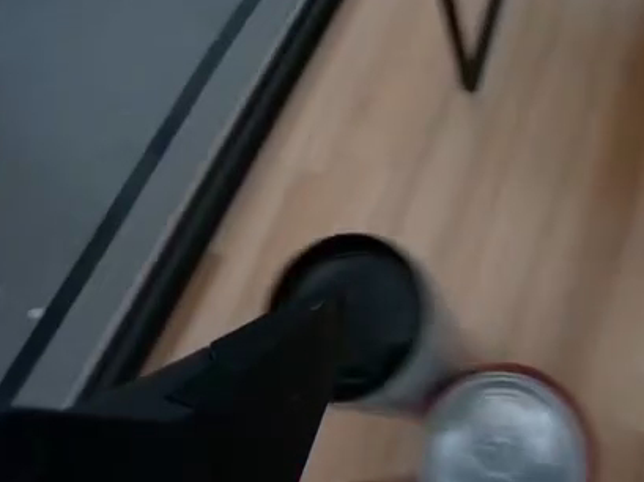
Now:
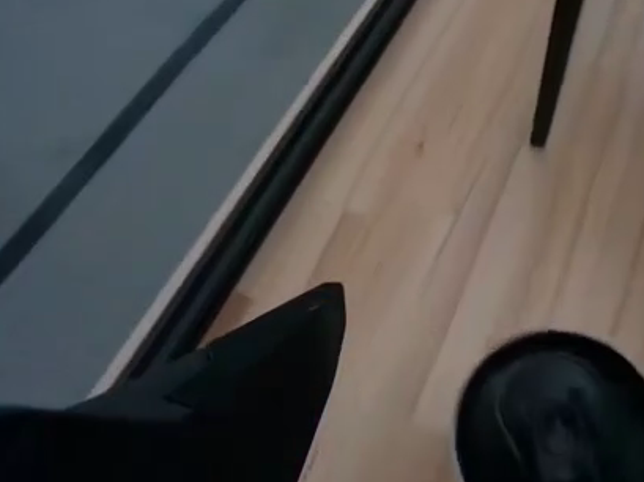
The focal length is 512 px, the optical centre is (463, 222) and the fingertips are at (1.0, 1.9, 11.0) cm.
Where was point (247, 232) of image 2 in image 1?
[216, 196]
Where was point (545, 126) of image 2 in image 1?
[475, 72]
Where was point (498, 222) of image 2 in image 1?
[433, 167]
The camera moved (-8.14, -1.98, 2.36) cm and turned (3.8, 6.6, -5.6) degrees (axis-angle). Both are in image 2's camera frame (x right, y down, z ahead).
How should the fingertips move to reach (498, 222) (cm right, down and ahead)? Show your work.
In image 1: (433, 167)
Lens distortion: small
Without the rotation = (433, 167) rotated by (-3.8, -6.6, 5.6) degrees = (377, 195)
Parallax in x = 377 - 498 = -121 px
Pixels from centre = 377 - 463 = -86 px
Depth = (focal length · move right - pixels from centre · move ahead) / parallax = (512 · (-8.14) - (-86) · 2.36) / (-121) = (-4167.68 - (-202.96)) / (-121) = -3964.72 / (-121) = 32.8 cm
Right of the camera = (x - centre x) · depth / focal length = (498 - 463) · 32.8 / 512 = 2.2 cm
Down from the camera = (y - centre y) · depth / focal length = (222 - 222) · 32.8 / 512 = 0.0 cm
Offset = (right, down, depth) - fingertips = (2.2, 0.0, 32.8) - (1.0, 1.9, 11.0) = (1.2, -1.9, 21.8) cm
Between the fingers? no
